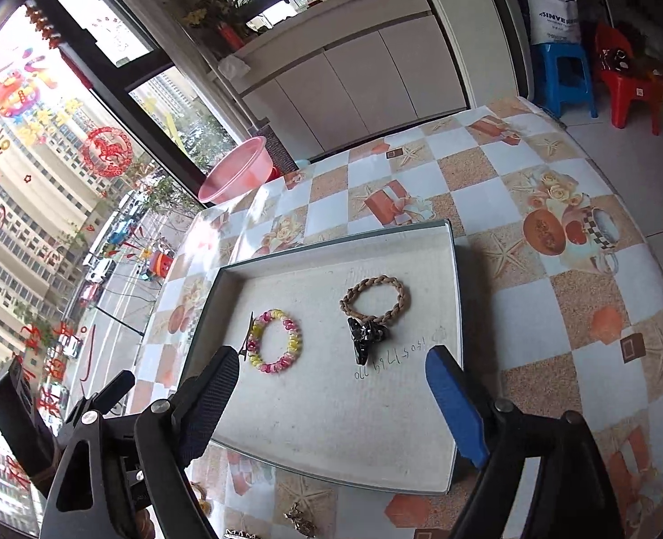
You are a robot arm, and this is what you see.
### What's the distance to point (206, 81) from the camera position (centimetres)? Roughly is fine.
approximately 112 centimetres

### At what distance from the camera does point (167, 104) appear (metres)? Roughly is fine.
approximately 1.04 metres

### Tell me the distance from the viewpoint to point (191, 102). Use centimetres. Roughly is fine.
approximately 121 centimetres

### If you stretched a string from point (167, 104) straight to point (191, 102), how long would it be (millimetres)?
approximately 201 millimetres

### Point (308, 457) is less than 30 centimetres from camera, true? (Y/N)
Y

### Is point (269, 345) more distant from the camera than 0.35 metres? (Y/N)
N

